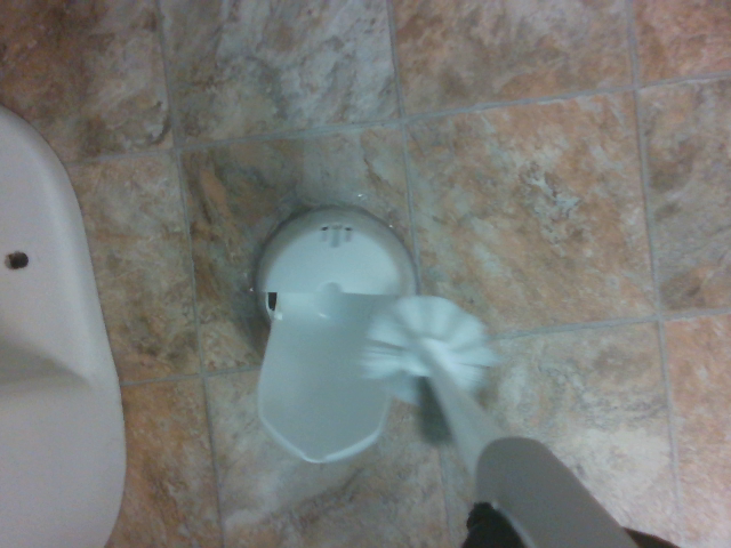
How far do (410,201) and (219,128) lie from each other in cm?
18.0

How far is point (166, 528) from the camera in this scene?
0.63 meters

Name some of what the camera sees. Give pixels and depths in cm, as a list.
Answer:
- small white brush holder (327, 343): 51.8 cm

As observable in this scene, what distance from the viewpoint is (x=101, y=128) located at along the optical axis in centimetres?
61.6

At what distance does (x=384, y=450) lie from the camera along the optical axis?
61.5 centimetres

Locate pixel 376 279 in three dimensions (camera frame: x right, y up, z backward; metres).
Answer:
(0.005, -0.007, -0.440)

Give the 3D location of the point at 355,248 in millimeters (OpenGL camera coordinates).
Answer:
(-8, 13, -440)

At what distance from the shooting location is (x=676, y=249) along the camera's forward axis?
0.60m

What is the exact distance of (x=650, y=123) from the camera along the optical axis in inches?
23.59

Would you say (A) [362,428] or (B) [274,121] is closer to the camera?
(A) [362,428]

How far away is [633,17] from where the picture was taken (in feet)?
1.96

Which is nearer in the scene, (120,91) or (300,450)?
(300,450)

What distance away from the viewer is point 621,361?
0.60m

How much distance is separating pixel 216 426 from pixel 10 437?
168 mm

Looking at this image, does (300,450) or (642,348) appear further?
(642,348)

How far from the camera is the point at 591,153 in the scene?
600 mm

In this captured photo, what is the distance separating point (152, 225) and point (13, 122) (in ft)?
0.48

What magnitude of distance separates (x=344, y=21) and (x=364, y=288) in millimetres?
286
